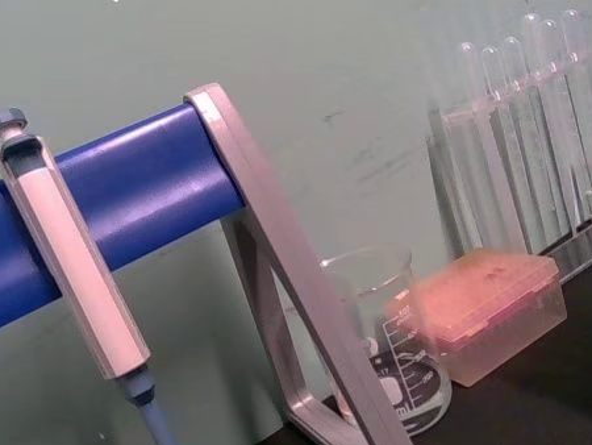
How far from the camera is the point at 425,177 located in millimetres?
583

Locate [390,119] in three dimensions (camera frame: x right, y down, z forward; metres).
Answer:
(0.098, -0.108, 0.558)

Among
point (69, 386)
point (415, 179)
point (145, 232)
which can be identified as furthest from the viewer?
point (415, 179)

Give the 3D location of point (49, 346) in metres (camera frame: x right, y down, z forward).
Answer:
(-0.200, 0.101, 0.402)

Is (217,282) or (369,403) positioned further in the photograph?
(217,282)

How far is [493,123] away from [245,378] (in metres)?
0.389

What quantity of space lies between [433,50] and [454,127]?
85 millimetres

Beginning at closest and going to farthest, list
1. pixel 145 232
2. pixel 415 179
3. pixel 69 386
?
pixel 145 232 < pixel 69 386 < pixel 415 179

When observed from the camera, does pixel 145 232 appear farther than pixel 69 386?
No

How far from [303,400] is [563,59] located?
1.607 ft

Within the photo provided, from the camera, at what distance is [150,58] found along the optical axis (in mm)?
442

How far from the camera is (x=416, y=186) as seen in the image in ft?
1.896

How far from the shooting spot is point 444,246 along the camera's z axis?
60.0 centimetres

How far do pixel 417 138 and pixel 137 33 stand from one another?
1.013ft

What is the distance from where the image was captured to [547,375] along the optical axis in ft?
1.482

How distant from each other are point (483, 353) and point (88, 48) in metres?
0.435

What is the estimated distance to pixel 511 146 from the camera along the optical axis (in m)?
0.602

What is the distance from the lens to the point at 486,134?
1.968ft

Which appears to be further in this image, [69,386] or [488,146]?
[488,146]

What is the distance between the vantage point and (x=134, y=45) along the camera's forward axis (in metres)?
0.435

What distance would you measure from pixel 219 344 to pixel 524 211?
0.380 metres

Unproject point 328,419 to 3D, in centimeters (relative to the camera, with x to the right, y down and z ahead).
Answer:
(2.8, 17.3, 45.4)

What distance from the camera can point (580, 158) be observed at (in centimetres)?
64.2
